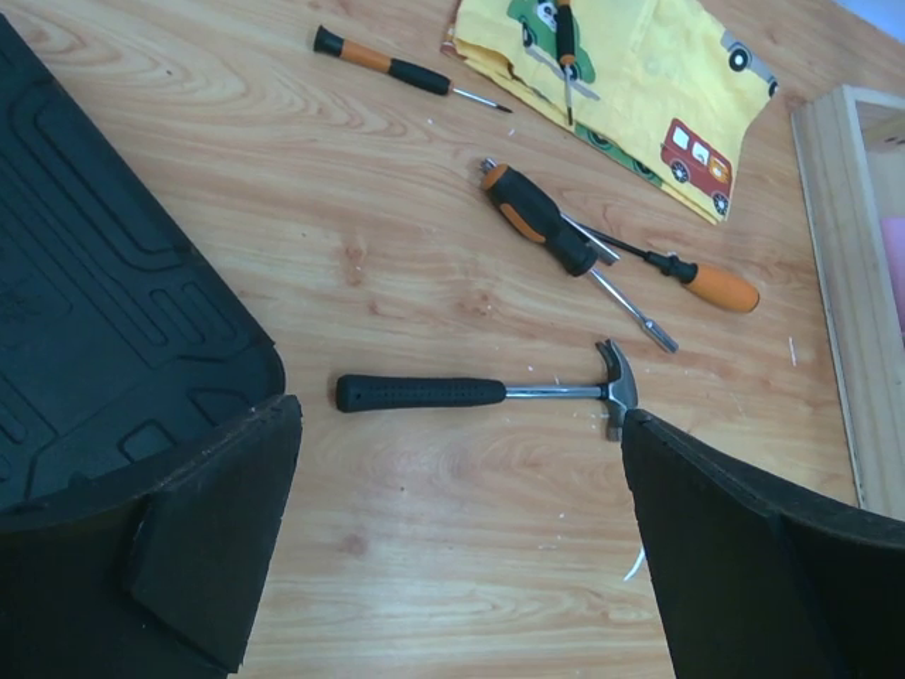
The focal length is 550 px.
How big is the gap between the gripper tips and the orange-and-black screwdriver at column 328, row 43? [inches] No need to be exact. 12 inches
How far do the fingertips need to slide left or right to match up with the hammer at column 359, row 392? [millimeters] 60 millimeters left
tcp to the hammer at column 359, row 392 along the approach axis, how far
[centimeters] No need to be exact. 10 centimeters
